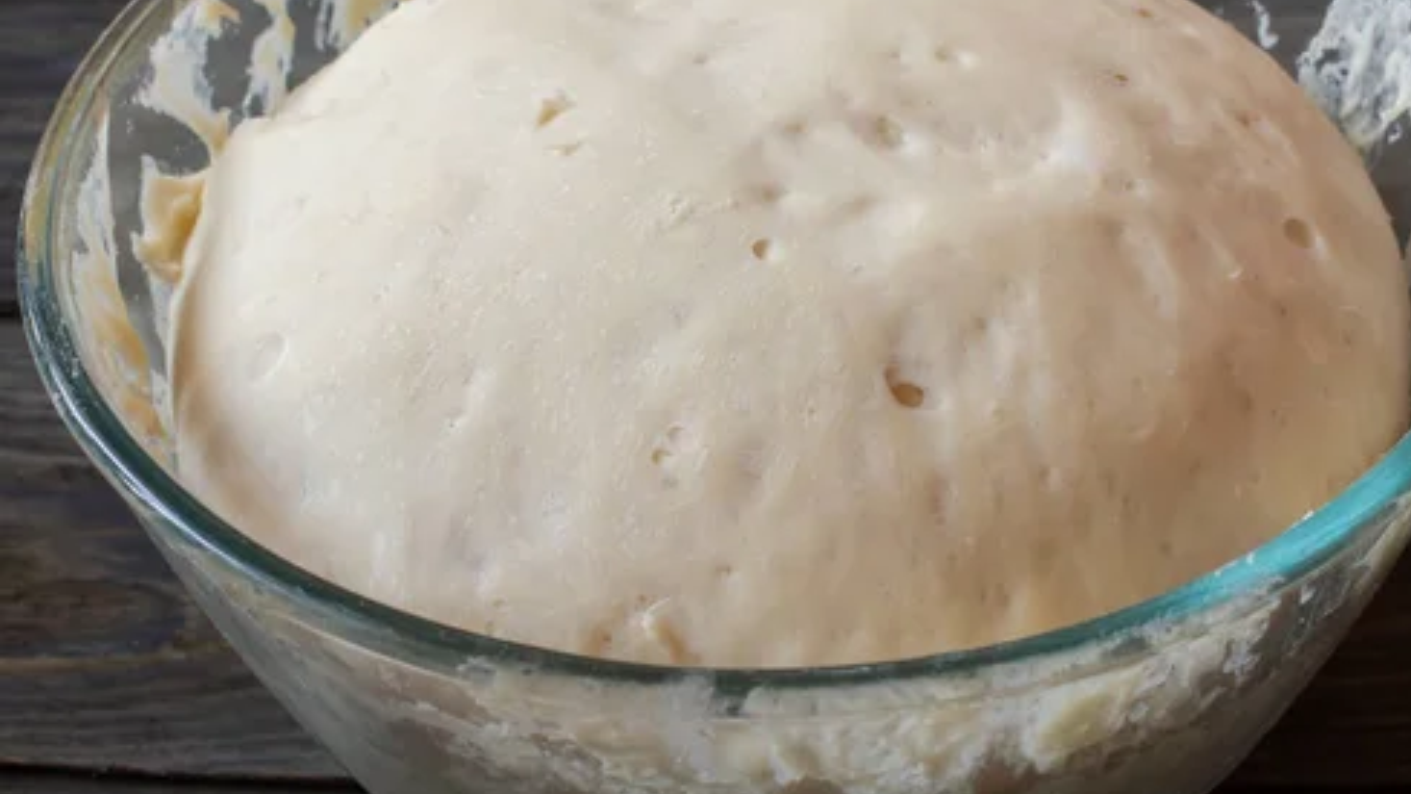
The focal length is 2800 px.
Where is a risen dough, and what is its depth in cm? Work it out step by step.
Position in the image: (786, 295)
Edges: (180, 321), (1400, 269)
Size in pixels = √((1400 - 180)² + (321 - 269)²) = 1221 px
Real size ≈ 20.8 cm
Distance = focal length · real size / size in pixels = 2800 · 20.8 / 1221 = 47.7 cm
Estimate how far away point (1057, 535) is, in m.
0.452
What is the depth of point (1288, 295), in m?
0.490
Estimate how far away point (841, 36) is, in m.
0.520
